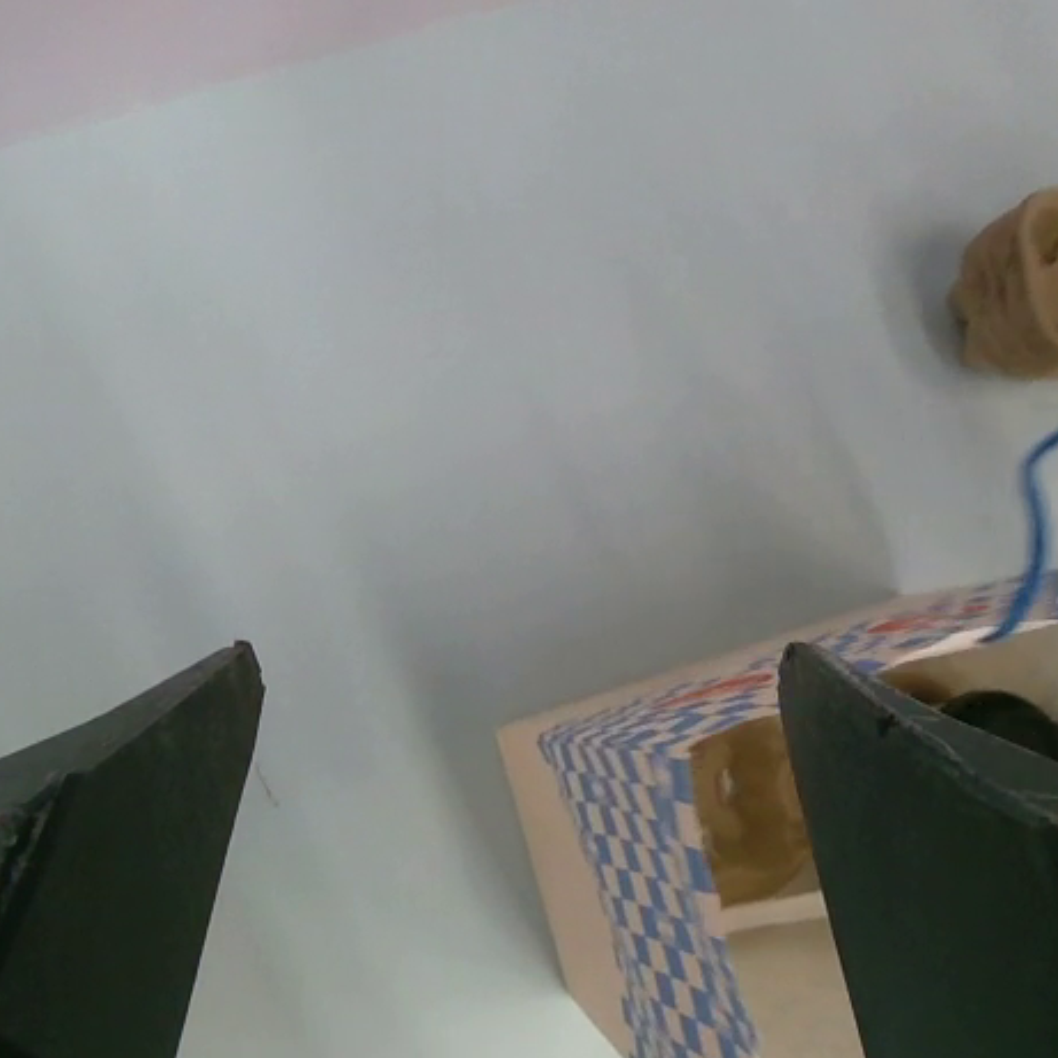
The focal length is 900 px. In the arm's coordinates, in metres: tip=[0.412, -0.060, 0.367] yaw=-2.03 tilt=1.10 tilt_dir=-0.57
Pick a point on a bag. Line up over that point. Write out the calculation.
Bag: pixel (719, 997)
Where the gripper would land: (391, 705)
Offset right in the image: about 0.077 m
Offset up in the image: about -0.086 m
Image right, in the arm's axes = (cos(yaw), sin(yaw)) = (cos(-2.03), sin(-2.03)) = (-0.443, -0.896)
Image up, in the arm's axes = (-sin(yaw), cos(yaw)) = (0.896, -0.443)
Move = offset right * image right + offset up * image up = 0.077 * (-0.443, -0.896) + (-0.086) * (0.896, -0.443) = (-0.111, -0.031) m
New position = tip + move = (0.412, -0.060) + (-0.111, -0.031) = (0.301, -0.091) m
Length of the move = sqrt((-0.111)^2 + (-0.031)^2) = 0.115 m
Already lined up (within 0.02 m)? 0.115 >= 0.02, so no
